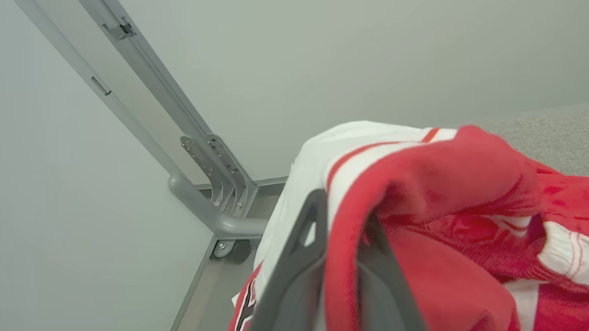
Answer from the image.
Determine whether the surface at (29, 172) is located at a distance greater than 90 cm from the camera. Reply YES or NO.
NO

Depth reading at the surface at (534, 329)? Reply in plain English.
In this image, the depth of the surface at (534, 329) is roughly 16.8 cm.

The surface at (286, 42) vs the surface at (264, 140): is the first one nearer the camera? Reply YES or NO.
YES

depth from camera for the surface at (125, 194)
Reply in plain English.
By my estimate, the surface at (125, 194) is 61.2 cm from the camera.

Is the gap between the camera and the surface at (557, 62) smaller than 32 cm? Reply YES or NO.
NO

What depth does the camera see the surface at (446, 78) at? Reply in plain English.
The distance from the camera to the surface at (446, 78) is 58.4 cm.

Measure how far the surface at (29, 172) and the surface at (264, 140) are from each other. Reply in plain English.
Taking depth into account, the surface at (29, 172) and the surface at (264, 140) are 42.0 cm apart.

